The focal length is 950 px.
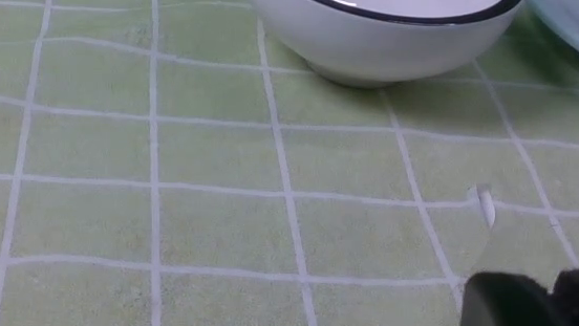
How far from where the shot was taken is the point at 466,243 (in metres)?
0.33

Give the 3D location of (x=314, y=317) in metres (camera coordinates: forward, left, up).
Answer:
(0.296, -0.007, -0.047)

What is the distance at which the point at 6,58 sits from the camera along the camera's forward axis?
374 millimetres

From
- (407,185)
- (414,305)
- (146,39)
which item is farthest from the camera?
(146,39)

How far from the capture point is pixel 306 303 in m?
0.30

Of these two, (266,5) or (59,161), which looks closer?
(59,161)

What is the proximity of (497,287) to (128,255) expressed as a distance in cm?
20.3

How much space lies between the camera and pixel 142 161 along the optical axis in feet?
1.11

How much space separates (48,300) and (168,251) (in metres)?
0.04

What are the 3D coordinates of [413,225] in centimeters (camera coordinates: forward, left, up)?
(33.7, -4.2, -2.1)

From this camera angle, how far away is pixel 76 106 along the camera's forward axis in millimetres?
357

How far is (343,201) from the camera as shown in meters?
0.34

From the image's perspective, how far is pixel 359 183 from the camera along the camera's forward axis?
0.35 metres

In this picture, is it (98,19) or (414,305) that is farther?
(98,19)

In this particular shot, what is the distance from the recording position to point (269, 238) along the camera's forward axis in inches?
12.55

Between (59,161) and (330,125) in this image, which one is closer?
(59,161)

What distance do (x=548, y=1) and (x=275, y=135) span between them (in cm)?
16.2

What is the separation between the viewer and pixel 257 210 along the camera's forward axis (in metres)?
0.33

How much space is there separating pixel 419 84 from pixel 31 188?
173 millimetres

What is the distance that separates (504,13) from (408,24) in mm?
40

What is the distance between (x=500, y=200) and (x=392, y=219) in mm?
44

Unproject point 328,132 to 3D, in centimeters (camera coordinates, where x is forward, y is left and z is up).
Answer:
(37.0, -1.5, 1.2)

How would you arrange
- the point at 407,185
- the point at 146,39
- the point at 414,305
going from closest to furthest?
the point at 414,305
the point at 407,185
the point at 146,39
